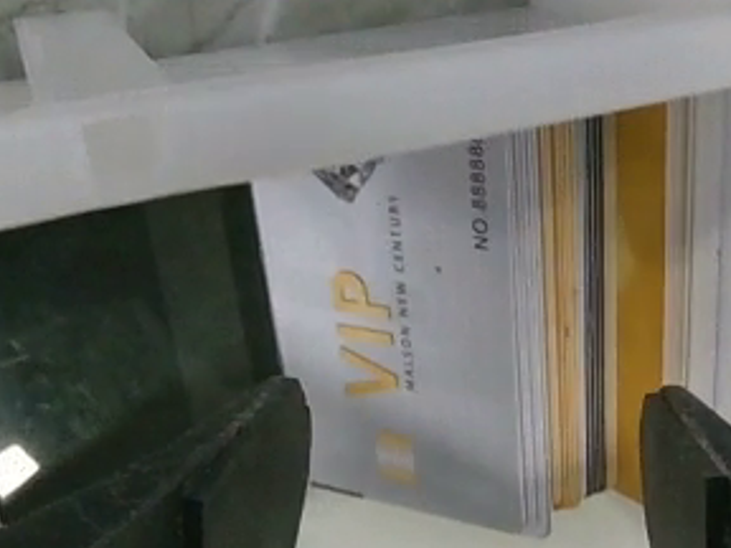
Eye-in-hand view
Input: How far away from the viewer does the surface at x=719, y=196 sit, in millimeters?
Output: ~164 mm
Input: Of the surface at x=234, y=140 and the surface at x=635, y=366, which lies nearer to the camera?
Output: the surface at x=234, y=140
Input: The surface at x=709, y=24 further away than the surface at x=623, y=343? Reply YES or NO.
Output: NO
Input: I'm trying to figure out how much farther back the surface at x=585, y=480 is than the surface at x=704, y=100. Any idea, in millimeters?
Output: ~32 mm
